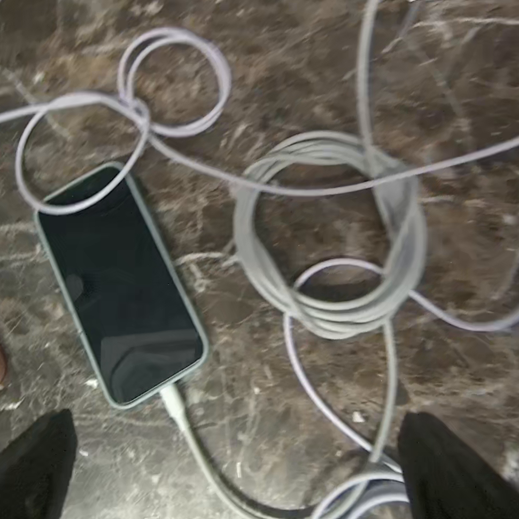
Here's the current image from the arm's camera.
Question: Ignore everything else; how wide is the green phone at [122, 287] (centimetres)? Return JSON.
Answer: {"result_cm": 7.7}

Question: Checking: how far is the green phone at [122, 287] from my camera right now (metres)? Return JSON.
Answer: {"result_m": 0.245}

